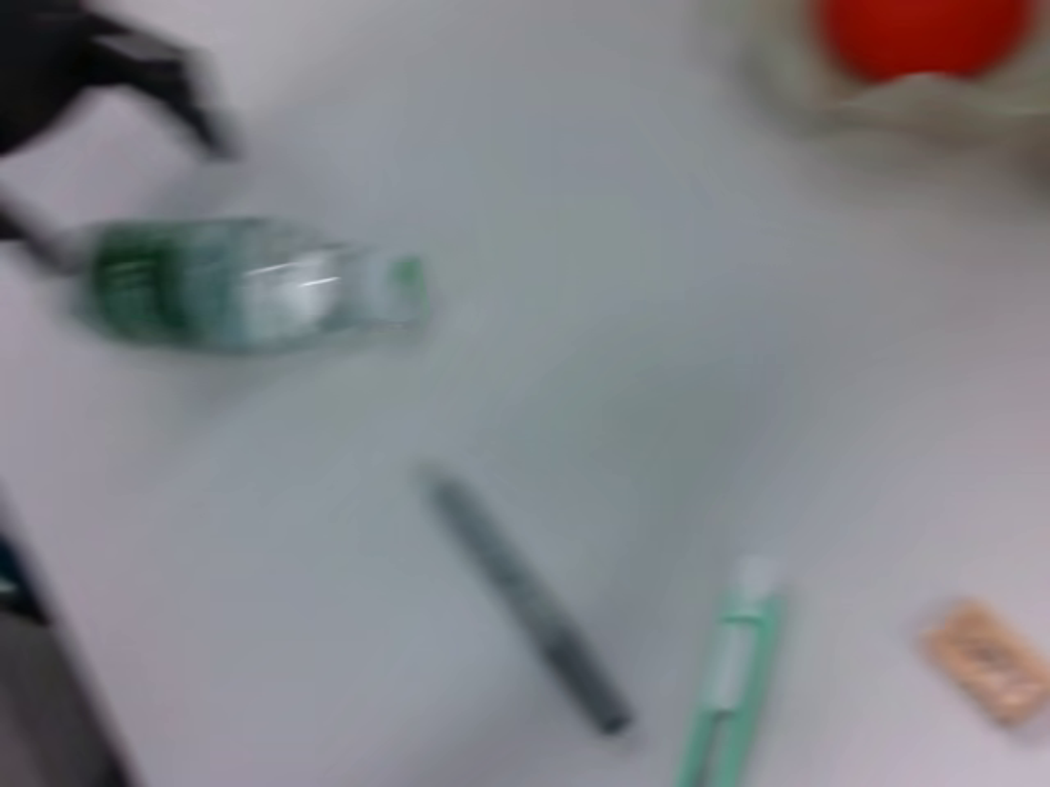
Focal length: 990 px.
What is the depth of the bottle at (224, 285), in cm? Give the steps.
True span ~ 14.5 cm
Edge pixels: (87, 285), (424, 285)
Span in pixels = 424 - 87 = 337 px
Distance = focal length * true span / span in pixels = 990 * 14.5 / 337 = 42.6 cm
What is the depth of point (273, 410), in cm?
44.4
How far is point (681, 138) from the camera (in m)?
0.45
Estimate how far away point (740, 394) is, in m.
0.37
